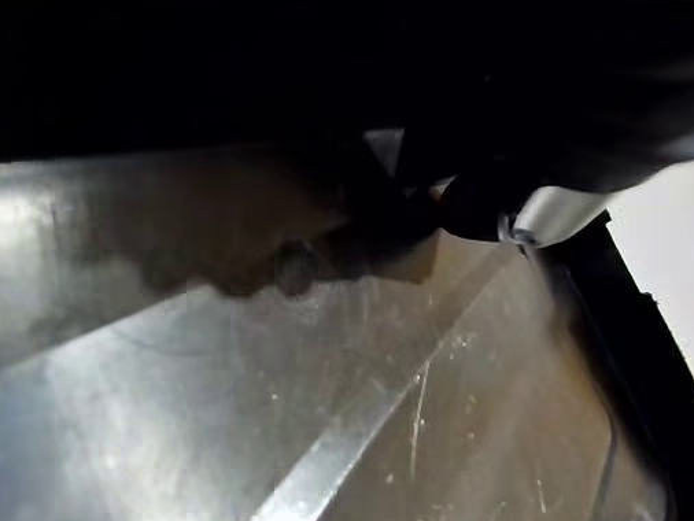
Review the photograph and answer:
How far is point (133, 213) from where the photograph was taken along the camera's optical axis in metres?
0.091

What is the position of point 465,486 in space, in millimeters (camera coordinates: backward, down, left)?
(-97, 54, -29)

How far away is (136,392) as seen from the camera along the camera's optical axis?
0.077 metres

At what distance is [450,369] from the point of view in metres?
0.113

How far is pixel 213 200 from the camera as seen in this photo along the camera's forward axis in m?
0.111

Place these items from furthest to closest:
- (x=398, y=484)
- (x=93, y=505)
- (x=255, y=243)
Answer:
(x=255, y=243) → (x=398, y=484) → (x=93, y=505)

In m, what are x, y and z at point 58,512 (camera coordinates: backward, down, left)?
(-0.058, 0.037, 0.043)

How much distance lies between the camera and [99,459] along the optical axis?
0.210 feet

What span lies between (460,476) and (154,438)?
0.070 m

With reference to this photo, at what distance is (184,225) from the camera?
0.337 feet

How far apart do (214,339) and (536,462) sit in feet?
0.326

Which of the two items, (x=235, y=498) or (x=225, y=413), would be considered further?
(x=225, y=413)

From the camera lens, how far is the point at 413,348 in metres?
0.120

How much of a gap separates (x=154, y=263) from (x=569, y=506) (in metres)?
0.148

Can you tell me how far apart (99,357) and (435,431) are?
8.0 cm

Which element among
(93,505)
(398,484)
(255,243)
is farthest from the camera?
(255,243)

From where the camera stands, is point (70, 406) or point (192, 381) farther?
point (192, 381)

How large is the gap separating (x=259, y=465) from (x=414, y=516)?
33mm

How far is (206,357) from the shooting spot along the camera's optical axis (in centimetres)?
9.9

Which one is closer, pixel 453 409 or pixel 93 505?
pixel 93 505

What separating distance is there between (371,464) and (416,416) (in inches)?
1.14

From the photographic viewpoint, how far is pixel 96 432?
67 mm

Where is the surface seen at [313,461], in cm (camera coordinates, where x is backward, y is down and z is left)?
(-7.7, 3.9, 0.6)
